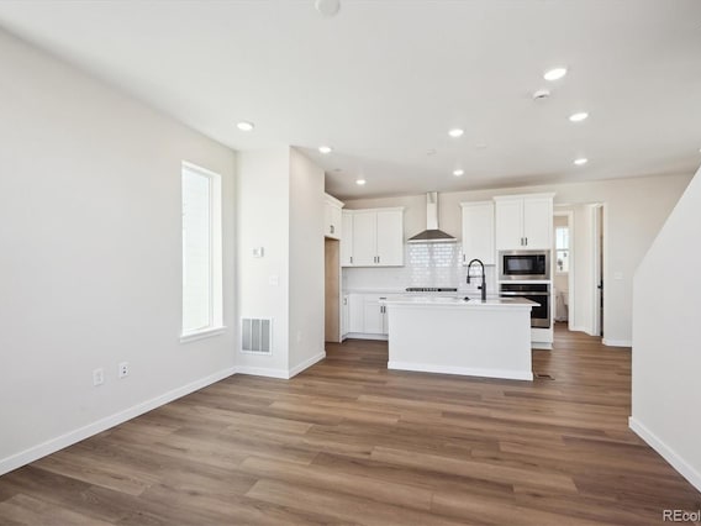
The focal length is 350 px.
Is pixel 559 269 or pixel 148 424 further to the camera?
pixel 559 269

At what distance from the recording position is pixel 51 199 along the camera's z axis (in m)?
2.40

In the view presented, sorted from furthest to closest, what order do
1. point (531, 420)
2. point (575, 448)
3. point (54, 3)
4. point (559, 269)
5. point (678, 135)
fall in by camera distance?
point (559, 269) > point (678, 135) > point (531, 420) > point (575, 448) > point (54, 3)

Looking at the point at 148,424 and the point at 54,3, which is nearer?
the point at 54,3

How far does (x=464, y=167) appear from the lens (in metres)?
5.05

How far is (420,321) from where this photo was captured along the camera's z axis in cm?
446

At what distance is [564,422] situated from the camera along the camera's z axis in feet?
9.50

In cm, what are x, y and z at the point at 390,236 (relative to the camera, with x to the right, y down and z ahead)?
(76, -51, 663)

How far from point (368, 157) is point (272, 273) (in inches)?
77.3

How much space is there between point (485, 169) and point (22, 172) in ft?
16.9

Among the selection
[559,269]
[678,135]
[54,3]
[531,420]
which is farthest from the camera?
[559,269]

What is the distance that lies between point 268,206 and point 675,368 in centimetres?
387

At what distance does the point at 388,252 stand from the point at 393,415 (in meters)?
3.93

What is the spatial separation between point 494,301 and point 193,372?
357 centimetres

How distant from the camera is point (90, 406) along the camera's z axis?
2.65 m

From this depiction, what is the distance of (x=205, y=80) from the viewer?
8.98ft

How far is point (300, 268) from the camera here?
14.4 ft

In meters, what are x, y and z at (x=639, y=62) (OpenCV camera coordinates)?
(2.08, -1.44, 2.51)

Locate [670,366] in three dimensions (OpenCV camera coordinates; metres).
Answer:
(2.06, 0.66, 2.24)

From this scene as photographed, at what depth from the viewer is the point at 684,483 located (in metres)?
2.03

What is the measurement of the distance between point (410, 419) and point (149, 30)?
3383 millimetres

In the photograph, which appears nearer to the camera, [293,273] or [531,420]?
[531,420]

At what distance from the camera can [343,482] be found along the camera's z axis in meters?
2.06
